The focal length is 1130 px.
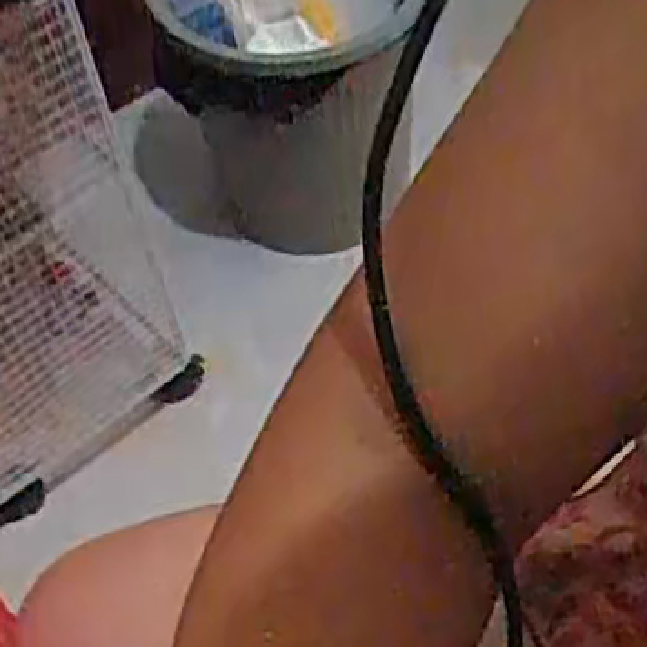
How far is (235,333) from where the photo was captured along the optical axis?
109.5cm

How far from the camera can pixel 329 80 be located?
106.1cm

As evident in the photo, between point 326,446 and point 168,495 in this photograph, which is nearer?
point 326,446

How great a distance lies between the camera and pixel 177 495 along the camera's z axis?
1158 millimetres

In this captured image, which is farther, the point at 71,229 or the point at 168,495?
the point at 168,495

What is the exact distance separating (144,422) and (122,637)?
18.85 inches

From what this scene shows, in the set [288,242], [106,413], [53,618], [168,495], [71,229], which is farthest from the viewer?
[288,242]

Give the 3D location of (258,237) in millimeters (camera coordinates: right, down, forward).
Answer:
(-71, -93, 1245)

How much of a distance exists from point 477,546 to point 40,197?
0.595 meters

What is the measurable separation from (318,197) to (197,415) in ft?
0.900

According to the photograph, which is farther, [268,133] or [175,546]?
[268,133]

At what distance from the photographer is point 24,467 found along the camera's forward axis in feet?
3.303

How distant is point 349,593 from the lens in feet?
1.138

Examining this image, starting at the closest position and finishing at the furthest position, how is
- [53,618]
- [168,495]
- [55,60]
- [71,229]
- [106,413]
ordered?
[53,618] < [55,60] < [71,229] < [106,413] < [168,495]

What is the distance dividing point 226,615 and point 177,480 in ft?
2.703

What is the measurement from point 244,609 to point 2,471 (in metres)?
0.698

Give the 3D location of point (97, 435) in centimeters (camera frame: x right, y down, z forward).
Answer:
(-21.1, 10.5, 104.9)

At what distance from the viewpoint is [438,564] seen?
35.3 cm

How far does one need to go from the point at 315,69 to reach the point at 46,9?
36.9 cm

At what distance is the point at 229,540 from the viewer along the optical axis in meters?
0.346

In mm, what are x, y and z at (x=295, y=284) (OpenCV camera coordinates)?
(-29, -38, 1152)

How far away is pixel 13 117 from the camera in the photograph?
0.800 m

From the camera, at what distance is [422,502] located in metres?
0.344
